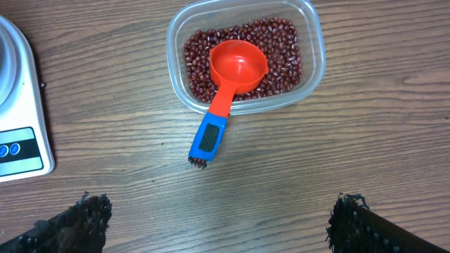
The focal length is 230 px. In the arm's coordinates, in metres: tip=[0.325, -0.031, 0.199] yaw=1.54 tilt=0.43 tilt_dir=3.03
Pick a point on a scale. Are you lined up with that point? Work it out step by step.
Scale: pixel (27, 161)
Where the gripper would land: (217, 151)
Gap right in the picture ≈ -0.240 m
Gap up in the picture ≈ -0.012 m
Picture right, in the arm's axes = (cos(yaw), sin(yaw)) = (cos(1.54), sin(1.54)) = (0.031, 1.000)
Picture up, in the arm's axes = (-sin(yaw), cos(yaw)) = (-1.000, 0.031)
Move = gap right * picture right + gap up * picture up = -0.240 * (0.031, 1.000) + (-0.012) * (-1.000, 0.031) = (0.005, -0.240) m
New position = tip + move = (0.325, -0.031) + (0.005, -0.240) = (0.330, -0.271) m
Distance to move = sqrt(0.005^2 + (-0.240)^2) = 0.240 m
Lined up (within 0.02 m)? 0.240 >= 0.02, so no
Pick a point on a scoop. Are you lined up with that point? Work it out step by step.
Scoop: pixel (238, 62)
Where the gripper would land: (217, 151)
Gap right in the picture ≈ 0.023 m
Gap up in the picture ≈ 0.112 m
Picture right, in the arm's axes = (cos(yaw), sin(yaw)) = (cos(1.54), sin(1.54)) = (0.031, 1.000)
Picture up, in the arm's axes = (-sin(yaw), cos(yaw)) = (-1.000, 0.031)
Move = gap right * picture right + gap up * picture up = 0.023 * (0.031, 1.000) + 0.112 * (-1.000, 0.031) = (-0.111, 0.026) m
New position = tip + move = (0.325, -0.031) + (-0.111, 0.026) = (0.214, -0.005) m
Distance to move = sqrt((-0.111)^2 + 0.026^2) = 0.114 m
Lined up (within 0.02 m)? 0.114 >= 0.02, so no
